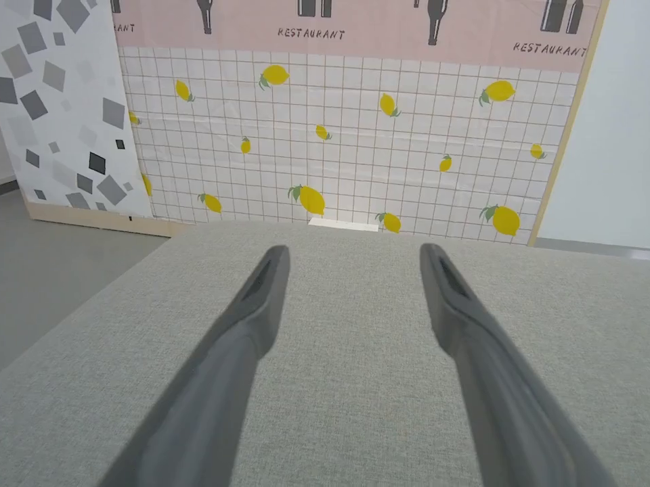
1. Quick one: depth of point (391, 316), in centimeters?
That's 32.4 centimeters.
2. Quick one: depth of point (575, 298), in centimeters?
That's 35.1 centimeters.
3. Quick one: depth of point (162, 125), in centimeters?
That's 101.9 centimeters.
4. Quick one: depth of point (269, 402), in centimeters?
That's 25.1 centimeters.
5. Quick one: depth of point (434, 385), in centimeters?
That's 25.8 centimeters.
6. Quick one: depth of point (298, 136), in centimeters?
That's 95.6 centimeters.
